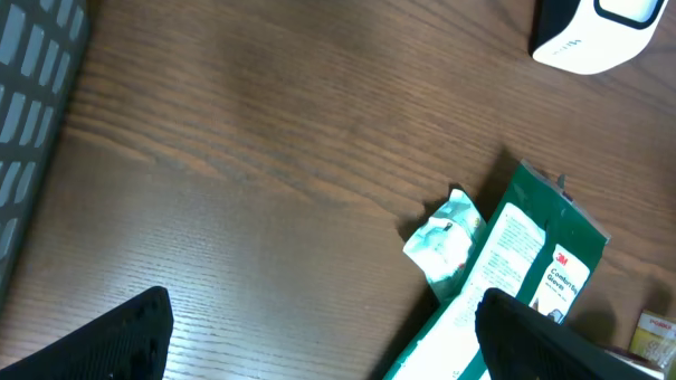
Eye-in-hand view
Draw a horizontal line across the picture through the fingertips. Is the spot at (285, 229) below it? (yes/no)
No
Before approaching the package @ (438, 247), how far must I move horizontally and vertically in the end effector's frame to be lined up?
Right 106 mm and down 123 mm
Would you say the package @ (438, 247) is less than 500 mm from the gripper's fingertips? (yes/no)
Yes
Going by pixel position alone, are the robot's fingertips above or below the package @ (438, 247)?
Below
